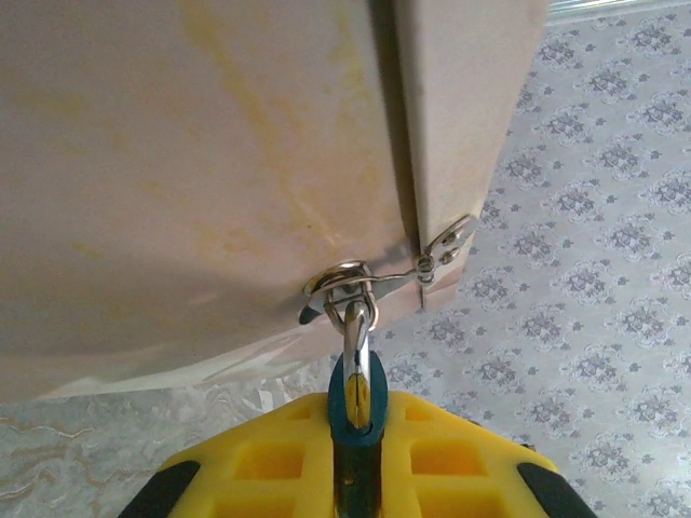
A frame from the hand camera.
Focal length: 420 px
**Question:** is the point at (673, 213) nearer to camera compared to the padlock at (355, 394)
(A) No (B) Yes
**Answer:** (A) No

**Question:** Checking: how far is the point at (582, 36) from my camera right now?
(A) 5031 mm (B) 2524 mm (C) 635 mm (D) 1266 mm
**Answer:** (C) 635 mm

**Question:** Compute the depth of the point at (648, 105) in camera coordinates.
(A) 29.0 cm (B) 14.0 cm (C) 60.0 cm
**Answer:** (C) 60.0 cm

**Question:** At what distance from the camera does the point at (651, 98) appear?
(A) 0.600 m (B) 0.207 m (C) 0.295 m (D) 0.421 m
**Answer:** (A) 0.600 m

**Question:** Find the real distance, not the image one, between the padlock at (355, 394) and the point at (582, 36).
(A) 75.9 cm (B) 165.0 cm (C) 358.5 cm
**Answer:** (A) 75.9 cm

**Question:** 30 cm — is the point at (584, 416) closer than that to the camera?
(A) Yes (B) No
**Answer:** (B) No

